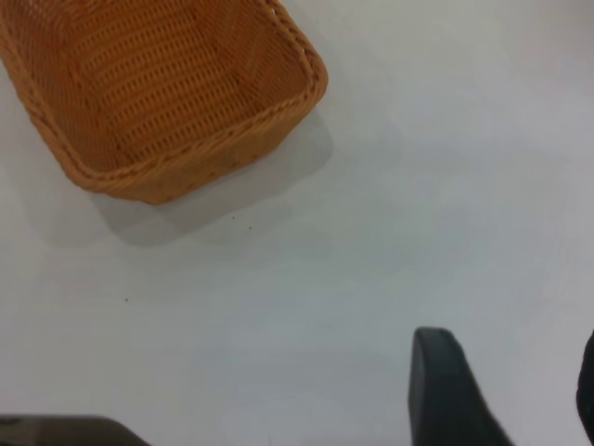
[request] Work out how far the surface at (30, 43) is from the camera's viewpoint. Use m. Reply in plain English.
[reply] That's 0.448 metres.
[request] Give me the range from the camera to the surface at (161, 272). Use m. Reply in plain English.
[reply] I'd say 0.436 metres.
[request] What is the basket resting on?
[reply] A pale, whitish surface
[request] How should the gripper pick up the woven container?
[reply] Pinch it by the rim
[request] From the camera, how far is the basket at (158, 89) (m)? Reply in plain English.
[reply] About 0.502 metres from the camera.
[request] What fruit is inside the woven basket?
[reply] The visible part of the basket is empty, with no fruit in it.
